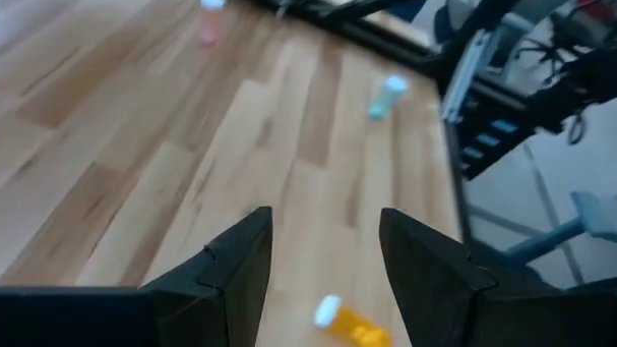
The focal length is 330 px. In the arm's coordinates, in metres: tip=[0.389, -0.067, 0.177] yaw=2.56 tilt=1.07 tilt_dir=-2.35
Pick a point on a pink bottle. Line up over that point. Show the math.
Pink bottle: pixel (212, 0)
Going straight down, the gripper lands at: (230, 342)
Offset right in the image ≈ -0.085 m
Offset up in the image ≈ 0.356 m
Image right, in the arm's axes = (cos(yaw), sin(yaw)) = (cos(2.56), sin(2.56)) = (-0.836, 0.549)
Image up, in the arm's axes = (-sin(yaw), cos(yaw)) = (-0.549, -0.836)
Move = offset right × image right + offset up × image up = -0.085 × (-0.836, 0.549) + 0.356 × (-0.549, -0.836) = (-0.124, -0.344) m
Goal = tip + move = (0.389, -0.067) + (-0.124, -0.344) = (0.265, -0.411) m
Distance to move = √((-0.124)² + (-0.344)²) = 0.366 m
Lined up already (within 0.02 m)? 0.366 ≥ 0.02, so no
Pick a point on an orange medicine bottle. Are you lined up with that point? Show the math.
Orange medicine bottle: pixel (336, 320)
Going straight down, the gripper lands at: (230, 342)
Offset right in the image ≈ 0.084 m
Offset up in the image ≈ 0.020 m
Image right, in the arm's axes = (cos(yaw), sin(yaw)) = (cos(2.56), sin(2.56)) = (-0.836, 0.549)
Image up, in the arm's axes = (-sin(yaw), cos(yaw)) = (-0.549, -0.836)
Move = offset right × image right + offset up × image up = 0.084 × (-0.836, 0.549) + 0.020 × (-0.549, -0.836) = (-0.081, 0.029) m
Goal = tip + move = (0.389, -0.067) + (-0.081, 0.029) = (0.308, -0.038) m
Distance to move = √((-0.081)² + 0.029²) = 0.086 m
Lined up (within 0.02 m)? 0.086 ≥ 0.02, so no
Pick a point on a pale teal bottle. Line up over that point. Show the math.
Pale teal bottle: pixel (395, 87)
Going straight down, the gripper lands at: (230, 342)
Offset right in the image ≈ 0.163 m
Offset up in the image ≈ 0.301 m
Image right, in the arm's axes = (cos(yaw), sin(yaw)) = (cos(2.56), sin(2.56)) = (-0.836, 0.549)
Image up, in the arm's axes = (-sin(yaw), cos(yaw)) = (-0.549, -0.836)
Move = offset right × image right + offset up × image up = 0.163 × (-0.836, 0.549) + 0.301 × (-0.549, -0.836) = (-0.302, -0.162) m
Goal = tip + move = (0.389, -0.067) + (-0.302, -0.162) = (0.087, -0.229) m
Distance to move = √((-0.302)² + (-0.162)²) = 0.343 m
Lined up already (within 0.02 m)? 0.343 ≥ 0.02, so no
